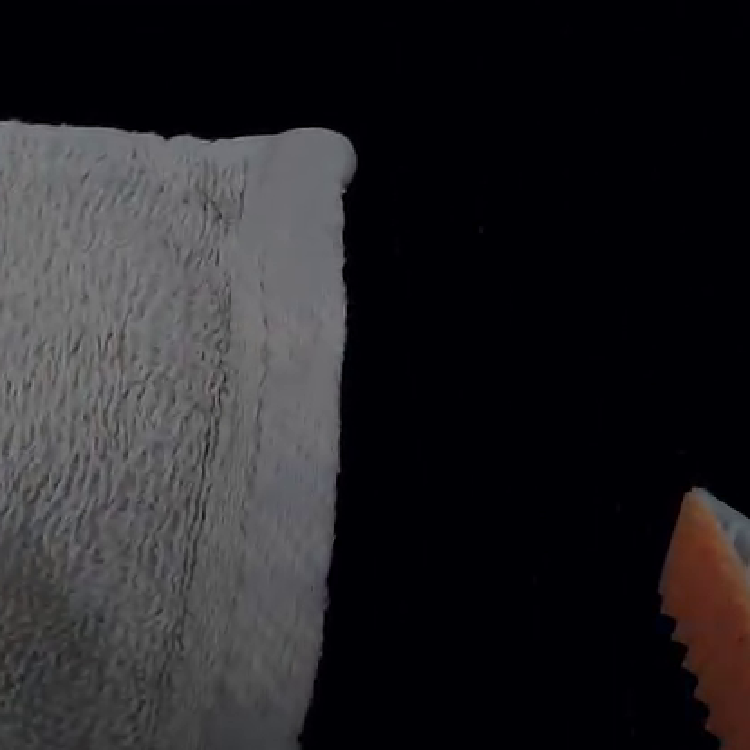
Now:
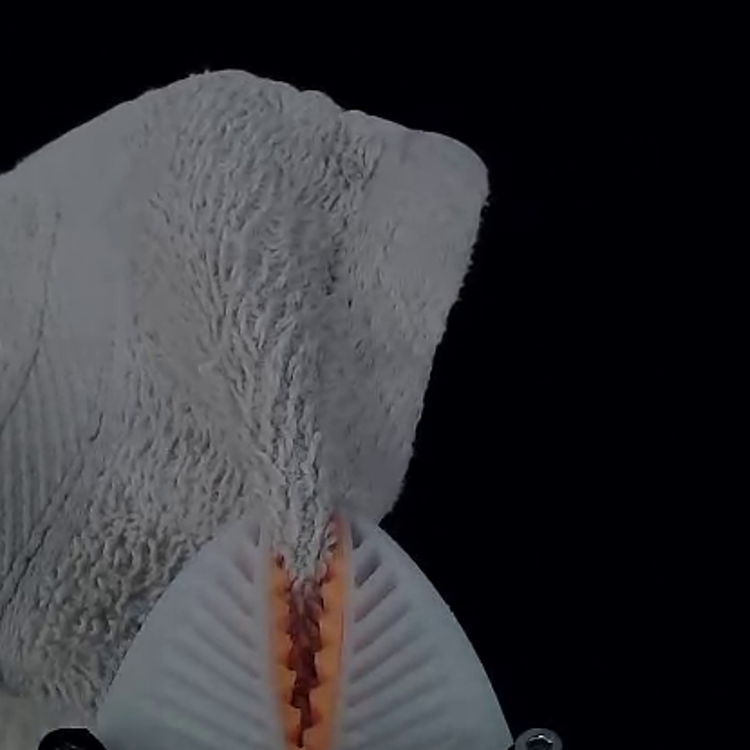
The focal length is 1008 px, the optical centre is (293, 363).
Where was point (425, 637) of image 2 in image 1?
moved
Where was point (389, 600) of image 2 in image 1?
moved
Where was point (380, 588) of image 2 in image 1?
moved
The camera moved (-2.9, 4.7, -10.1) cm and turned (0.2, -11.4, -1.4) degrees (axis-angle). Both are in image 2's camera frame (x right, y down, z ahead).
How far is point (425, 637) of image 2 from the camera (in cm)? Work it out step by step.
Match in image 1: it moved, so can't triangulate
Depth ≈ 10.3 cm
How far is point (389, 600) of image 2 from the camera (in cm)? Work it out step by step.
Match in image 1: it moved, so can't triangulate
Depth ≈ 10.6 cm
